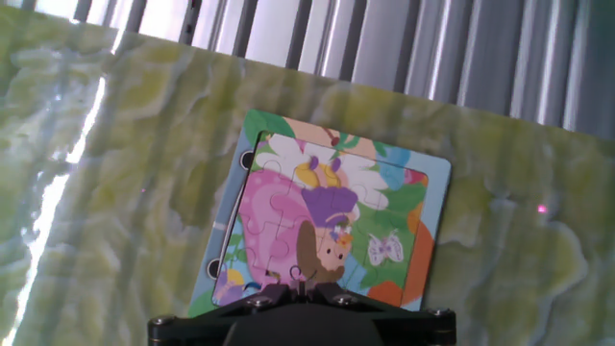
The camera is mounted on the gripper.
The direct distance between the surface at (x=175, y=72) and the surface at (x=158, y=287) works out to 0.15 metres.
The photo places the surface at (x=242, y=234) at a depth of 0.30 metres.
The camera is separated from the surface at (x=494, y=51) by 0.32 metres.
